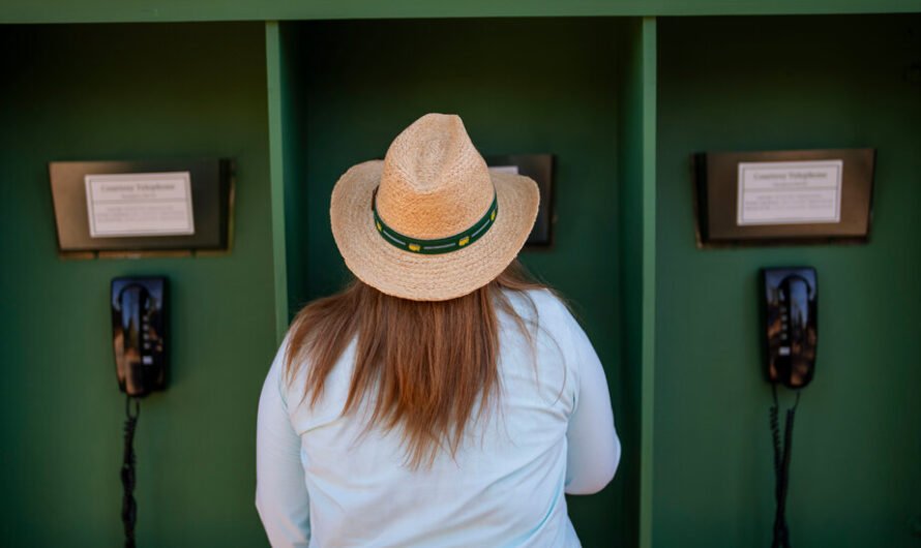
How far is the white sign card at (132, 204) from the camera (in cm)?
233.8
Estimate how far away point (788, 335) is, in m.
2.326
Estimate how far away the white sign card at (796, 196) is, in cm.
235.7
